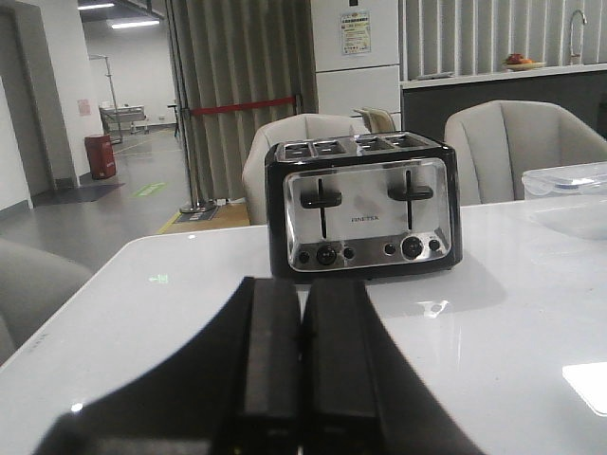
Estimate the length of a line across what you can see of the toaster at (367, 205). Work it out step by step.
Actual span ~ 24.4 cm
Endpoints: (268, 212), (457, 200)
Apparent span = sqrt((457 - 268)**2 + (212 - 200)**2) = 189 px
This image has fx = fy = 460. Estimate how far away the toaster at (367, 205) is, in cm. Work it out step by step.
Depth = focal length * actual span / apparent span = 460 * 24.4 / 189 = 59.4 cm
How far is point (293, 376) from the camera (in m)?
0.08
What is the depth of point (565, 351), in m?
0.44
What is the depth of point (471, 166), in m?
1.32
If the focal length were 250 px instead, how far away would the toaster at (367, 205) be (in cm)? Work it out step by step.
Depth = focal length * actual span / apparent span = 250 * 24.4 / 189 = 32.3 cm
